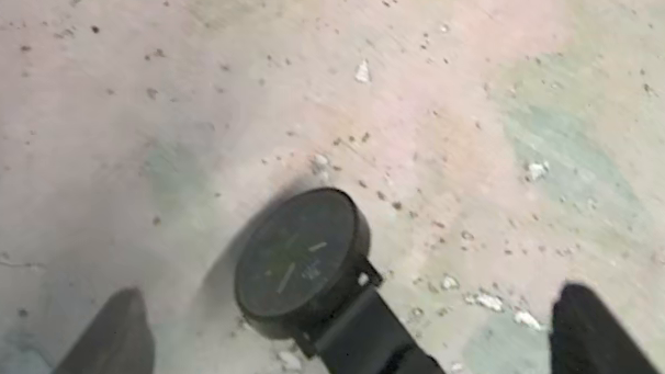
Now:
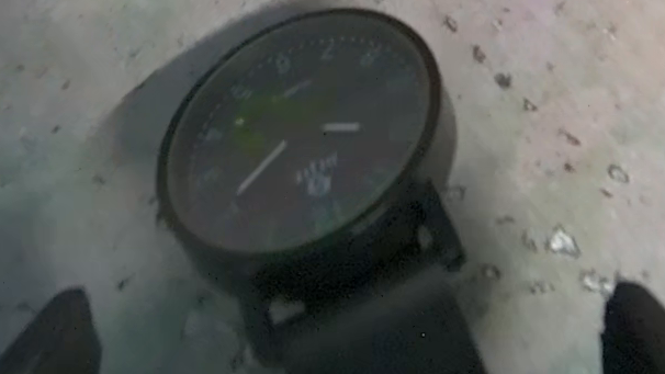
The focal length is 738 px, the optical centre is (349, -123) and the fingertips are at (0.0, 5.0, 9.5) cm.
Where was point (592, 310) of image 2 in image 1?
[477, 316]
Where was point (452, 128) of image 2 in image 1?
[369, 229]
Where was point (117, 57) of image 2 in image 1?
[193, 260]
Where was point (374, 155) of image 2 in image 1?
[335, 251]
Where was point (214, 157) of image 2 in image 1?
[261, 284]
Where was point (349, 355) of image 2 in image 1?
[343, 336]
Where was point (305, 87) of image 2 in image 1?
[296, 236]
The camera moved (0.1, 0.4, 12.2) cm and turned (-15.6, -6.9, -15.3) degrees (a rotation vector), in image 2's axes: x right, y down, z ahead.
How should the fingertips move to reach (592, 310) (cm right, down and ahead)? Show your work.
Match in image 1: (477, 316)
Lens distortion: small, but non-square pixels can throw off triangulation
Depth by eye: about 11.5 cm
Right of the camera: about 3.8 cm
Down from the camera: about 6.3 cm
Offset = (right, down, depth) - fingertips = (3.8, 6.3, 11.5) - (0.0, 5.0, 9.5) = (3.8, 1.3, 2.0) cm
Would the fingertips close on that exact spot? no
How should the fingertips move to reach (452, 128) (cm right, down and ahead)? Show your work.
Match in image 1: (369, 229)
Lens distortion: small, but non-square pixels can throw off triangulation
Depth by eye: about 9.6 cm
Right of the camera: about 1.4 cm
Down from the camera: about 3.1 cm
Offset = (right, down, depth) - fingertips = (1.4, 3.1, 9.6) - (0.0, 5.0, 9.5) = (1.4, -1.9, 0.1) cm
Would the fingertips close on that exact spot? maybe
